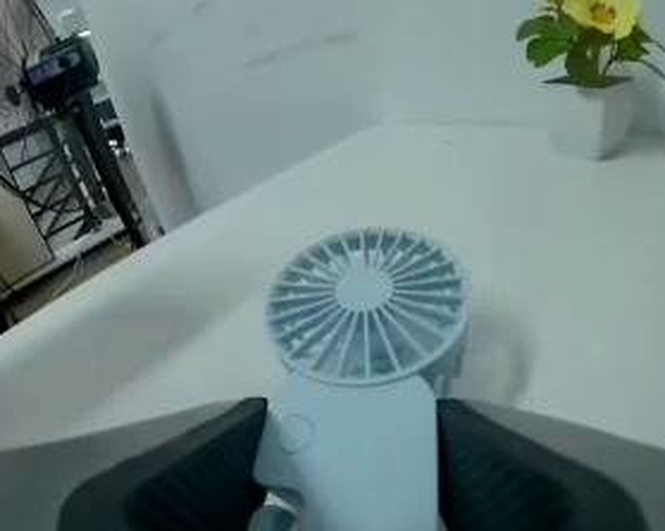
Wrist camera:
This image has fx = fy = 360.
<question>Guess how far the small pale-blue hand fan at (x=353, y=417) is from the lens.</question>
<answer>9.7cm</answer>
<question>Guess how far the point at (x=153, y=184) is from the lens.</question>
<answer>147.0cm</answer>
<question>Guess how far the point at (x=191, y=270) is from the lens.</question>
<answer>27.9cm</answer>
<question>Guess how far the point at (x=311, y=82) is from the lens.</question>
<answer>55.8cm</answer>
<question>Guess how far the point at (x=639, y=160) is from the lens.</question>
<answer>24.0cm</answer>
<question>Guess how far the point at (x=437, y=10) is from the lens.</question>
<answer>35.3cm</answer>
